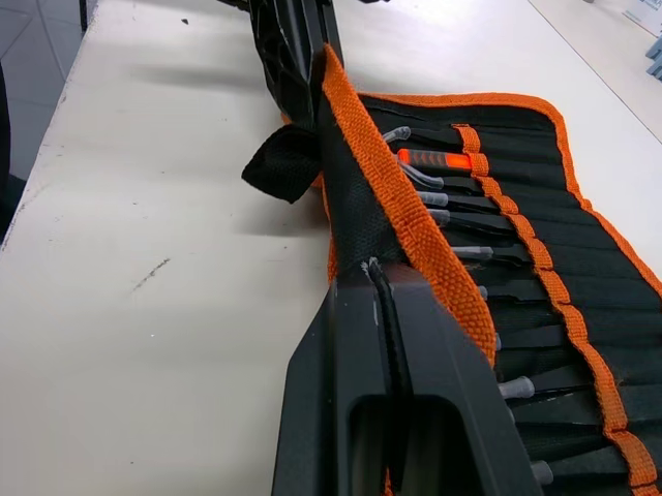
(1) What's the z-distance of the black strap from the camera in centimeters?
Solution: 14.5
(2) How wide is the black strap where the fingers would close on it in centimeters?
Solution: 2.3
